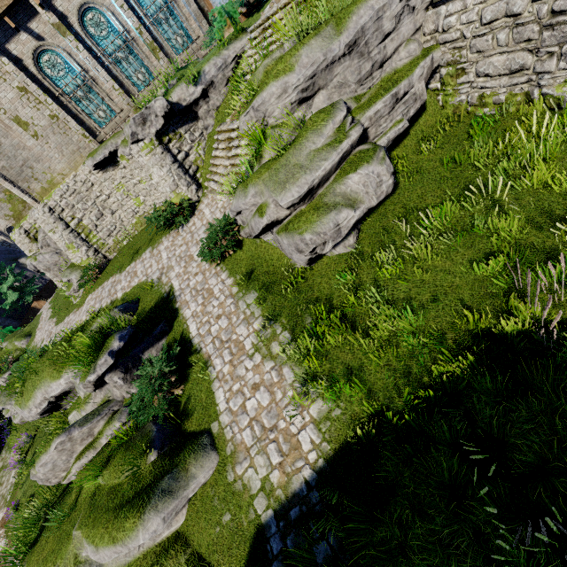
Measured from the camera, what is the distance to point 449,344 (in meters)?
4.89

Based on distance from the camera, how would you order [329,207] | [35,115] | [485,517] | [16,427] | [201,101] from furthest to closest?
1. [16,427]
2. [35,115]
3. [201,101]
4. [329,207]
5. [485,517]

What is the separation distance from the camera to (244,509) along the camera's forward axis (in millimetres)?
5098

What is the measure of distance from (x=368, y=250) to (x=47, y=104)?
17947 mm

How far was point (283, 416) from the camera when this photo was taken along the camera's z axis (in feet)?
18.7

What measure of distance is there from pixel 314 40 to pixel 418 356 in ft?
24.9

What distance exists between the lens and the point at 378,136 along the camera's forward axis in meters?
7.72

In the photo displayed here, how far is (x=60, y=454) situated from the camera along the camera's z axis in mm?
7633

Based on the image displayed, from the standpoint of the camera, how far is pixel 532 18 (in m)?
5.81

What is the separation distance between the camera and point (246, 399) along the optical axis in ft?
21.0

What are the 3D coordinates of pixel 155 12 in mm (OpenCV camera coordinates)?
(-6788, -14350, 15031)

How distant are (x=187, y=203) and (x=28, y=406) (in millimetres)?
10325

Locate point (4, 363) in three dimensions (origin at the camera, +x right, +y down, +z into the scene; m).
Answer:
(-19.27, 5.55, 19.61)

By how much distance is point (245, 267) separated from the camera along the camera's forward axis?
9141mm

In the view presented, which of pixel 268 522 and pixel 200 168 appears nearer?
pixel 268 522

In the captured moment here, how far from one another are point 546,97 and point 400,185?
3.41 meters

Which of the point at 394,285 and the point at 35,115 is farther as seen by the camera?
the point at 35,115

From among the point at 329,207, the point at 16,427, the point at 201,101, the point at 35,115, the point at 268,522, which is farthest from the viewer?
the point at 16,427

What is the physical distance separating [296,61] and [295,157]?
99.1 inches

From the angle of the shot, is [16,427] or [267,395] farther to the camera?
[16,427]

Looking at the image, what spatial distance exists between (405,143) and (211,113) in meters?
10.2

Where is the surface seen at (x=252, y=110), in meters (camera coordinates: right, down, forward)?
(-0.86, -4.85, 7.93)

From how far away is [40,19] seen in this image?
13398 millimetres
